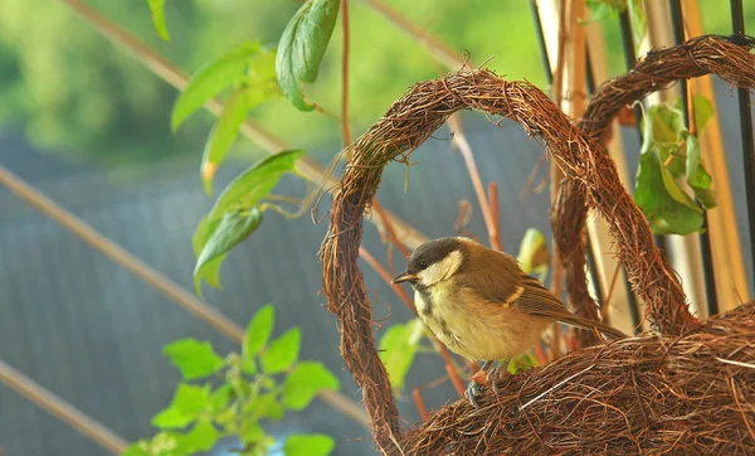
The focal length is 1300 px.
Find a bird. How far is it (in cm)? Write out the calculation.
Location: (485, 302)
Opposite edges: (407, 267), (620, 338)
Apparent span = sqrt((620 - 407)**2 + (338 - 267)**2) = 225 px
Real span ~ 11.0 cm
Depth = focal length * real span / apparent span = 1300 * 11.0 / 225 = 63.6 cm
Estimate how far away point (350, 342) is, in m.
0.588
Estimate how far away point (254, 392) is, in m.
0.722
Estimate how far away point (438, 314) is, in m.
0.638
